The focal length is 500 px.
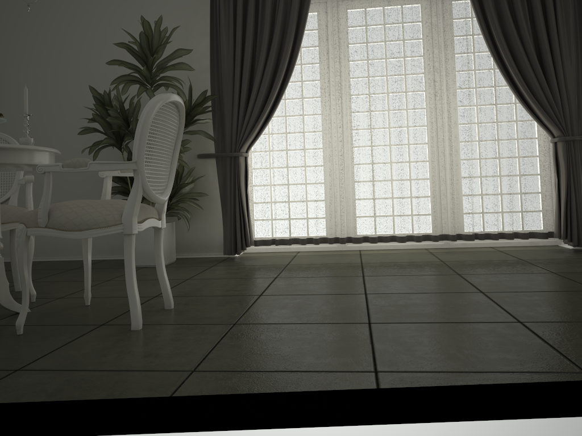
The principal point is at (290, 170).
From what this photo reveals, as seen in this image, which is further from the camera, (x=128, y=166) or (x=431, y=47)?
(x=431, y=47)

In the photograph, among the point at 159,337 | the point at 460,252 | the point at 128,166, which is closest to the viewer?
the point at 159,337

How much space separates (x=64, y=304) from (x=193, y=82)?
2606 mm

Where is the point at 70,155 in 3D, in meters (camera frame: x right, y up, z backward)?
(-2.18, 0.15, -4.95)

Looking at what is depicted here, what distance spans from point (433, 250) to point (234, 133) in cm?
209

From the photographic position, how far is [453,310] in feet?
7.54

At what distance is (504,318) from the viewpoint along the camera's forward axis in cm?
213

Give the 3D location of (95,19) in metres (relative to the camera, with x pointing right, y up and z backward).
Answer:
(-1.94, 1.50, -4.98)

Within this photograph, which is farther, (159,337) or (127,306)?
(127,306)

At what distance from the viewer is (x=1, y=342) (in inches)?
80.7

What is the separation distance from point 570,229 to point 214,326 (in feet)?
10.5

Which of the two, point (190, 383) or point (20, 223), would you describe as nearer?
point (190, 383)

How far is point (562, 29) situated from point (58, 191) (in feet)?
15.8

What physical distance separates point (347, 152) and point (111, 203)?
2.68m

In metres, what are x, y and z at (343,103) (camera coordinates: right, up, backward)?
(0.48, 0.61, -4.57)

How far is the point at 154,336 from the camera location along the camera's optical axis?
205 centimetres

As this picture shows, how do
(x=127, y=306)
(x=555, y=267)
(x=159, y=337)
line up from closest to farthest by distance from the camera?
(x=159, y=337)
(x=127, y=306)
(x=555, y=267)

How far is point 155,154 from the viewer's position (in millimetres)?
2349

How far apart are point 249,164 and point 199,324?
2571 millimetres

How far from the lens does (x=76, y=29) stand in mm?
4996

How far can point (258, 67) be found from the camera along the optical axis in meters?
4.45

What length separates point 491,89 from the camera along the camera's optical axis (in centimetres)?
439

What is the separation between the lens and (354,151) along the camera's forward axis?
178 inches
